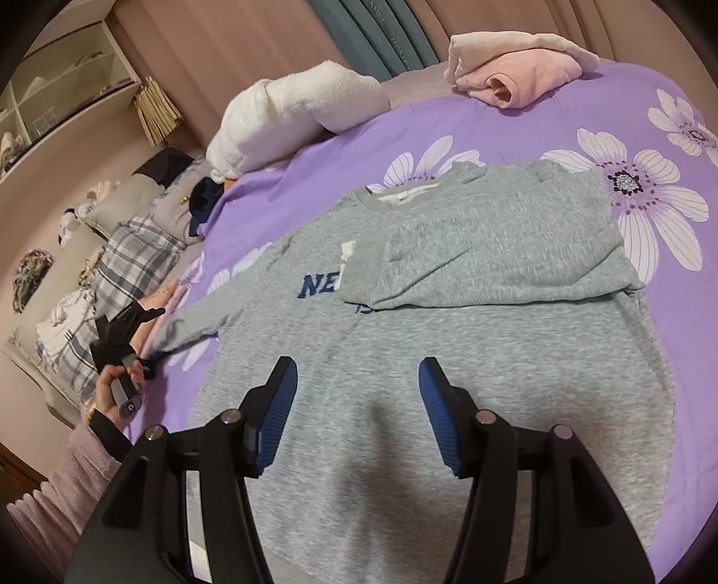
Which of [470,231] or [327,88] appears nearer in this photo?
[470,231]

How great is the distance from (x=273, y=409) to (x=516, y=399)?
0.13 meters

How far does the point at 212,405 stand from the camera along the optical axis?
9.43 inches

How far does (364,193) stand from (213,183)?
565 millimetres

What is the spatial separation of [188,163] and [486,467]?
170.7 cm

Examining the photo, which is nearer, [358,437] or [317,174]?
[358,437]

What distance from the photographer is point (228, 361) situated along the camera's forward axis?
0.910 ft

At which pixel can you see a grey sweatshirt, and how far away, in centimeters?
(404,360), 18.5 centimeters

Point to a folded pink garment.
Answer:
(516,72)

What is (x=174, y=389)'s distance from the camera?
320mm

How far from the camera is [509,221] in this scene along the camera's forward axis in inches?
8.82

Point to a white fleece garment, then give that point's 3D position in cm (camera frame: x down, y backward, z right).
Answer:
(292, 112), at (-35.2, -44.1, -13.2)

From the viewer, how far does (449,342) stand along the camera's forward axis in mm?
177

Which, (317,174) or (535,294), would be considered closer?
(535,294)

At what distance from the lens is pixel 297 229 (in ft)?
1.41

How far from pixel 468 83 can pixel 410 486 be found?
562mm

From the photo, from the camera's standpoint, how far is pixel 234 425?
0.232ft

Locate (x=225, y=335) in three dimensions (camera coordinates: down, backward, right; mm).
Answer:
(53, -316, -170)

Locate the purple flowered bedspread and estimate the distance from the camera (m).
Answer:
(561, 126), 0.253 m

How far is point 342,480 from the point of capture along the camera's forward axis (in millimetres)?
140

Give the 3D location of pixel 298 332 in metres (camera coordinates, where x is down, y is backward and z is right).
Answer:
(0.037, -0.257, -0.059)
